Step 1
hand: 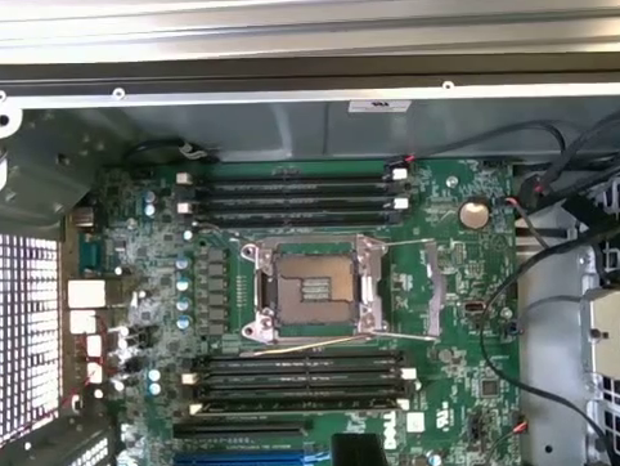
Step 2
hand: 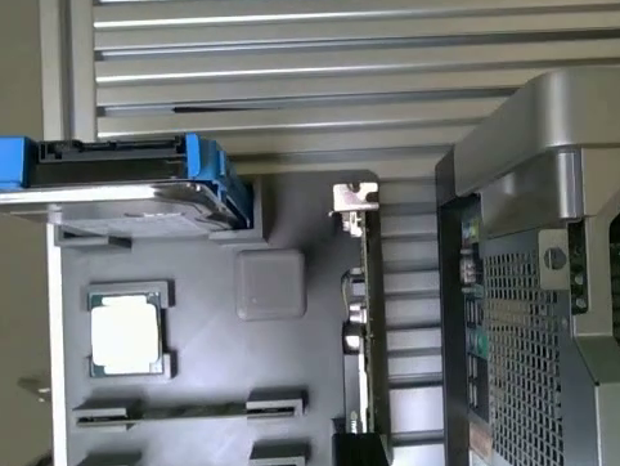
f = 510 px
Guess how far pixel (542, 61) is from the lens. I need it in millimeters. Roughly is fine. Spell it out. three hundred sixty-seven millimetres
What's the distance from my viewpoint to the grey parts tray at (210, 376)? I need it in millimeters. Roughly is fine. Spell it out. three hundred thirty-six millimetres
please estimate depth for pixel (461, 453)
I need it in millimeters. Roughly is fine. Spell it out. three hundred twenty-four millimetres
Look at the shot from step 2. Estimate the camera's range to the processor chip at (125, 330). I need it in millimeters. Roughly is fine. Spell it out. three hundred twenty-six millimetres
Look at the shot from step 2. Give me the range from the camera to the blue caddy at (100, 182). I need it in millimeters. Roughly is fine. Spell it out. one hundred ninety-seven millimetres
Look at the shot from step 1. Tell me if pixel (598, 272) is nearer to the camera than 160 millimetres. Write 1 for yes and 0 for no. 0
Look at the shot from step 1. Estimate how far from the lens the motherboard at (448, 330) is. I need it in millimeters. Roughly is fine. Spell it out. three hundred fifty-one millimetres
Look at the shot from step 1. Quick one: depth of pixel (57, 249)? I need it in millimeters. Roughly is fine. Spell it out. three hundred twenty-three millimetres
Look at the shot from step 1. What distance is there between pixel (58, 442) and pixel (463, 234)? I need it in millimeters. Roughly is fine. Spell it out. two hundred ninety-three millimetres
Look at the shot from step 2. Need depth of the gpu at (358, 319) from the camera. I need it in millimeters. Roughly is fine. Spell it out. two hundred sixty-seven millimetres
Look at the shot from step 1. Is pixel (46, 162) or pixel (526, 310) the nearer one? pixel (46, 162)
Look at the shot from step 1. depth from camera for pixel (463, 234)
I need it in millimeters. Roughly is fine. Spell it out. three hundred fifty-six millimetres
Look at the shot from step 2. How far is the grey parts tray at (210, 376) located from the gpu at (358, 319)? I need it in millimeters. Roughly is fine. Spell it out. one hundred twenty-six millimetres
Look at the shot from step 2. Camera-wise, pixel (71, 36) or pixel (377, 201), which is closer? pixel (377, 201)
